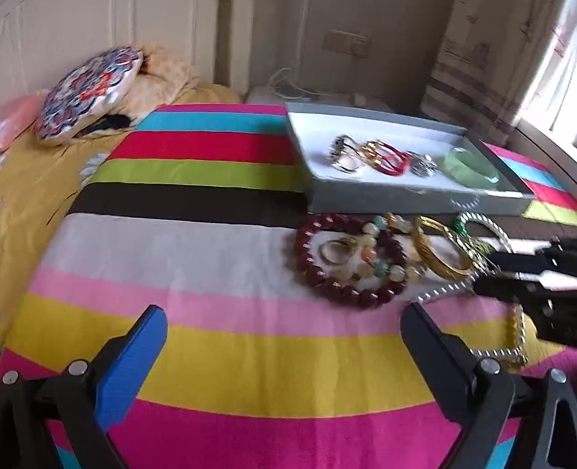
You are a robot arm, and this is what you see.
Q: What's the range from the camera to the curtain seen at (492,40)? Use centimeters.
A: 52.0cm
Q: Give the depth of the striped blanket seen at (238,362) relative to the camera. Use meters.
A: 0.136m
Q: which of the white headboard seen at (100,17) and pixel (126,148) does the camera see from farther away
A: The white headboard seen at (100,17)
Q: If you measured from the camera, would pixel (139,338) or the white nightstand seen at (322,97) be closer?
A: Pixel (139,338)
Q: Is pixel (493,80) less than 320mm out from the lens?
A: No
